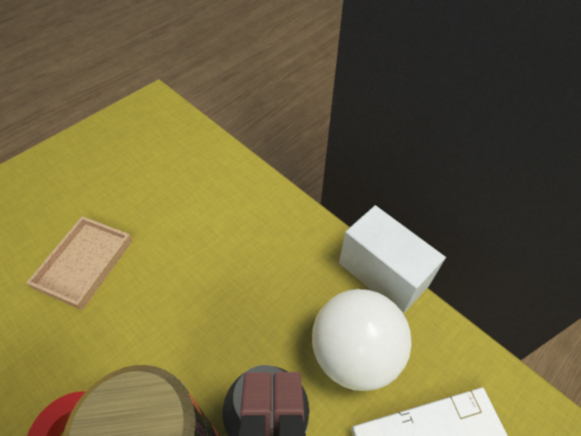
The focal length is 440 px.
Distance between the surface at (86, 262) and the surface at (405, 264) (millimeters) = 259
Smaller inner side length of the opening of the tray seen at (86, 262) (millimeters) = 44
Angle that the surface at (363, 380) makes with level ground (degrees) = 70
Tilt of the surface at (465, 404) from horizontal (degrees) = 0
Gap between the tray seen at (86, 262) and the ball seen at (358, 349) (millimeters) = 177
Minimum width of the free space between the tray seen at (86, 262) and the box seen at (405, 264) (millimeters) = 180
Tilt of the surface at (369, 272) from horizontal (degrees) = 90
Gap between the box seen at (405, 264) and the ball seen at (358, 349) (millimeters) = 16
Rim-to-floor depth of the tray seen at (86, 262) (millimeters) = 8
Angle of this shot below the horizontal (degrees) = 55
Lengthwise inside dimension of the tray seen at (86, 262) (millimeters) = 65
